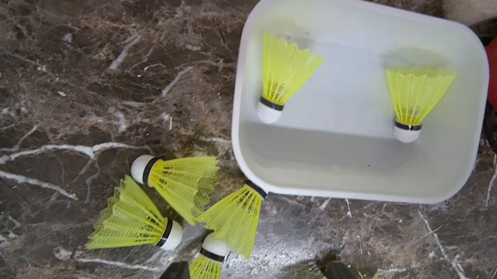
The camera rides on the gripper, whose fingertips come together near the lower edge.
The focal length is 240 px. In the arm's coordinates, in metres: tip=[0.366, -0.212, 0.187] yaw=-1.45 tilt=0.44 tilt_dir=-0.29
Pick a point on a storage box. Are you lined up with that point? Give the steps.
Storage box: at (344, 192)
Spot straight below the gripper: (227, 173)
Gap right in the image: about 0.100 m
Gap up in the image: about -0.006 m
Image right, in the arm's axes = (cos(yaw), sin(yaw)) = (cos(-1.45), sin(-1.45)) = (0.121, -0.993)
Image up, in the arm's axes = (-sin(yaw), cos(yaw)) = (0.993, 0.121)
Move = gap right * image right + gap up * image up = 0.100 * (0.121, -0.993) + (-0.006) * (0.993, 0.121) = (0.006, -0.100) m
Target = tip + move = (0.366, -0.212) + (0.006, -0.100) = (0.372, -0.312) m
Distance to move = sqrt(0.006^2 + (-0.100)^2) = 0.100 m
Lined up (within 0.02 m)? 0.100 >= 0.02, so no
